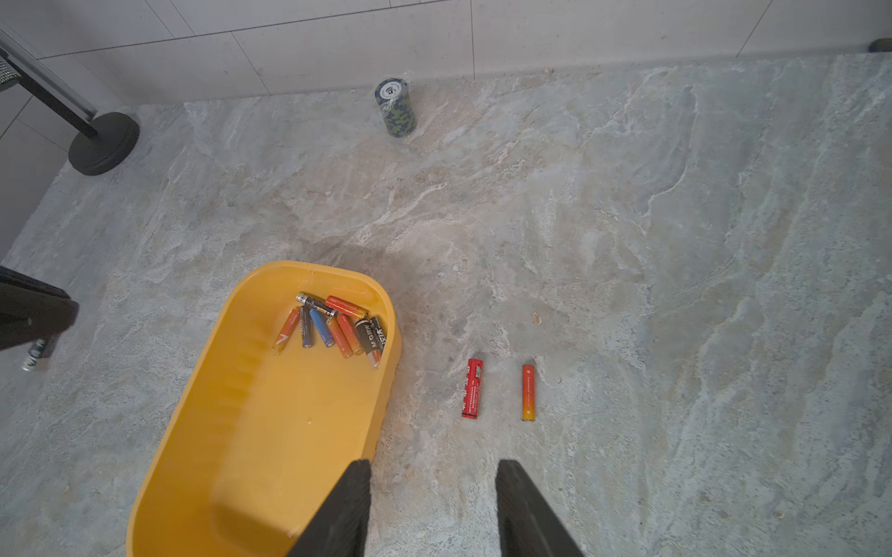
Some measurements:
What is the lateral distance, with direction, from the gripper tips to the small can-like cylinder? Answer: It's 1.8 inches to the left.
Depth estimate for the small can-like cylinder, please. Answer: I'd estimate 14.7 inches.
lateral delta fingertips to the box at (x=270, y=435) Answer: Should be 6.3 inches to the left.
To line the tool tip up with the small can-like cylinder, do you move up or down in the image? Answer: Direction: up.
The gripper must shift which way to line up with the red battery, left or right? Answer: Right, that's it.
